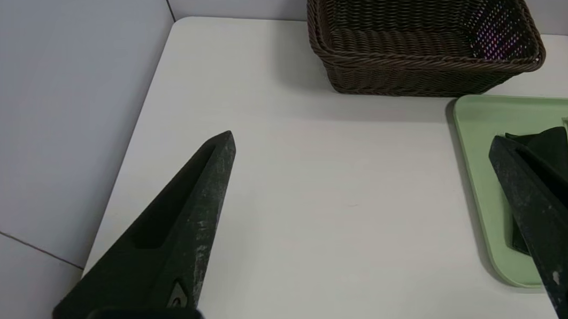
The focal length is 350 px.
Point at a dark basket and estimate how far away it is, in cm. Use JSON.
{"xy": [424, 30], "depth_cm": 56.8}
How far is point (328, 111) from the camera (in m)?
0.478
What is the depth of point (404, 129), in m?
0.471
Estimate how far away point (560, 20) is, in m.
0.584
